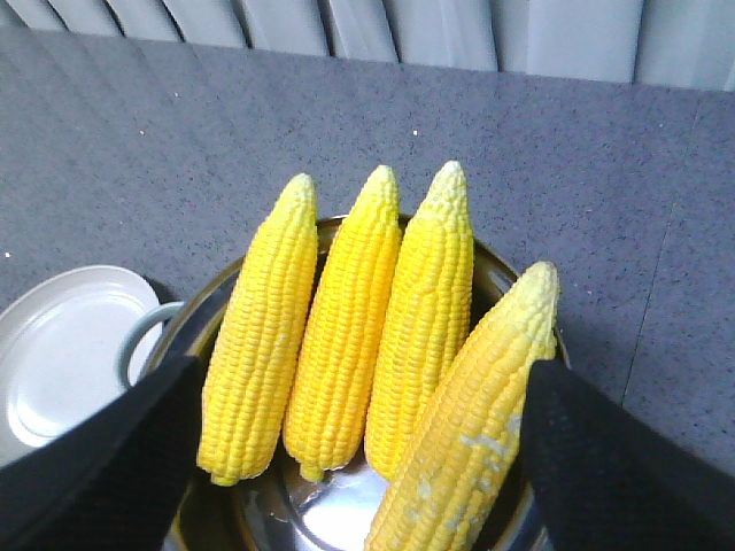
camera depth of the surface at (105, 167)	0.687 metres.
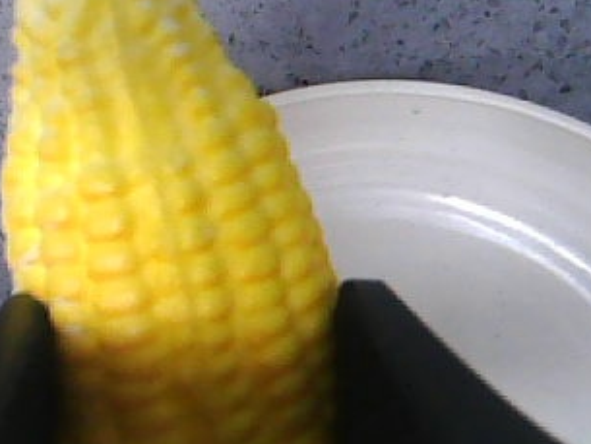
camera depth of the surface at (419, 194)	0.233 metres.
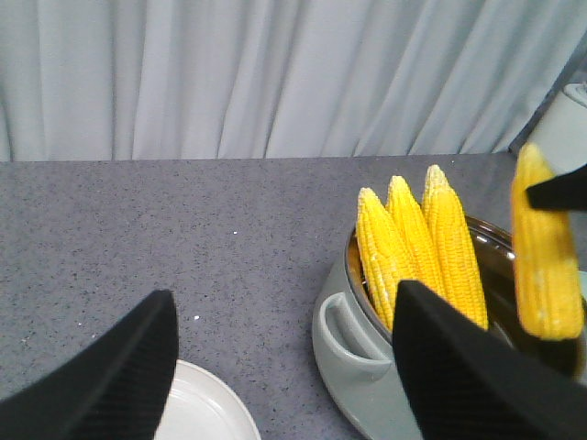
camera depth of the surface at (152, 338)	0.097 metres.
